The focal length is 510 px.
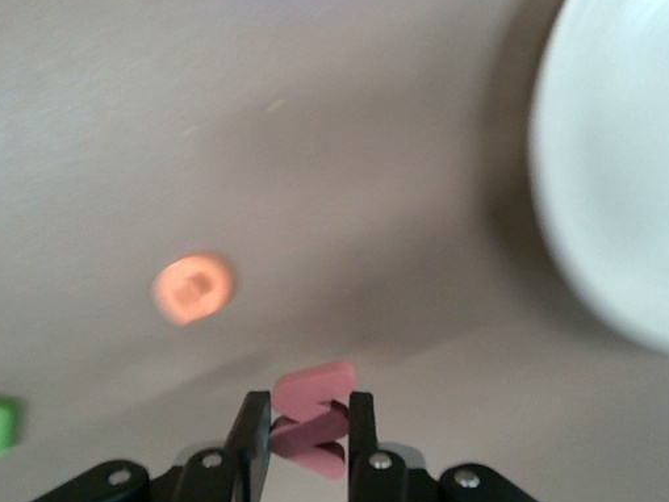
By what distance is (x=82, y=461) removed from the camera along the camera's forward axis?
8.84 inches

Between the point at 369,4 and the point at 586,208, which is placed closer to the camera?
the point at 369,4

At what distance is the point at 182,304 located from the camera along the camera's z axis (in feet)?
0.664

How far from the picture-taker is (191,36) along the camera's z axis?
0.180 metres

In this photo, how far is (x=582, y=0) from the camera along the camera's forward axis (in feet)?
0.555

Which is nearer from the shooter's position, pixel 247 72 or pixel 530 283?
pixel 247 72

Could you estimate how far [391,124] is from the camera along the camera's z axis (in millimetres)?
195

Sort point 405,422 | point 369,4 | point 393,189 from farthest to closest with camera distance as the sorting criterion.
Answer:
point 405,422 → point 393,189 → point 369,4

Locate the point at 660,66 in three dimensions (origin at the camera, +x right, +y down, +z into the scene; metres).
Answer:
(0.128, -0.072, 0.193)

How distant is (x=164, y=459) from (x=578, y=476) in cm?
20.0

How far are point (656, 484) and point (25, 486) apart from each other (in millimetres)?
302

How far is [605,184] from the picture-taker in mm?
203

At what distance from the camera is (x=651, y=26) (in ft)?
0.617

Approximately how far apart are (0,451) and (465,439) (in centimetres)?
20.2

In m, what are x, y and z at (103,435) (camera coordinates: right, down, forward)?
(-0.100, 0.080, 0.222)

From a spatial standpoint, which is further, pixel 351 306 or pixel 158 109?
pixel 351 306

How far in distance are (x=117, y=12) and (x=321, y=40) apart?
7.2 cm

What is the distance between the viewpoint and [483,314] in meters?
0.222

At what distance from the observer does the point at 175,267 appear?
0.199 metres

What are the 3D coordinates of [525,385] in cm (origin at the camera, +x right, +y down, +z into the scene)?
(8.8, 6.2, 23.4)

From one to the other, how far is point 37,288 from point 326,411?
0.129m

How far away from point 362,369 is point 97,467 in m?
0.128

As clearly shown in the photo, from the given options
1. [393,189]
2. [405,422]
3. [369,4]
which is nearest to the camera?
[369,4]
